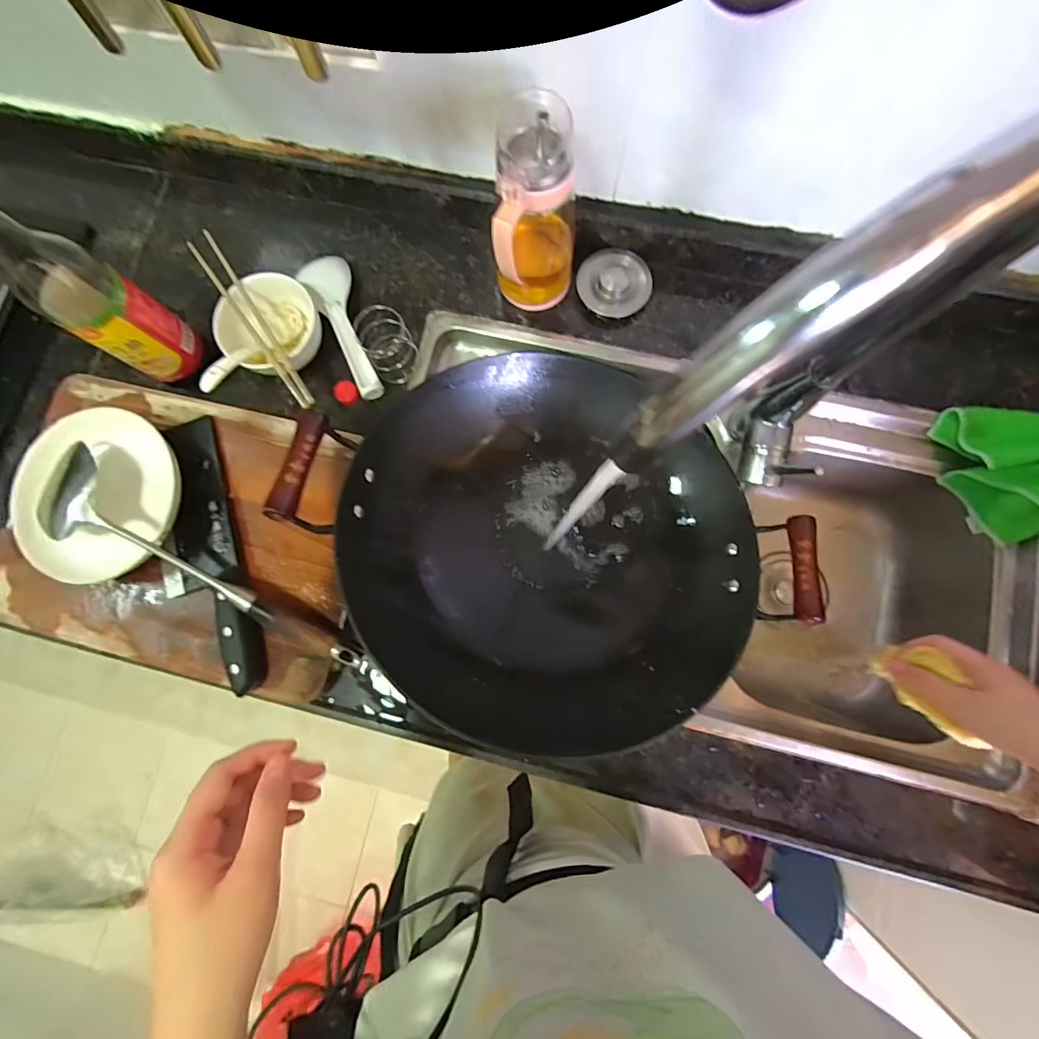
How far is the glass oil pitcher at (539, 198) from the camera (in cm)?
46.6
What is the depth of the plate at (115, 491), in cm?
47.4
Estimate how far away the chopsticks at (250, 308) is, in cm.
49.5
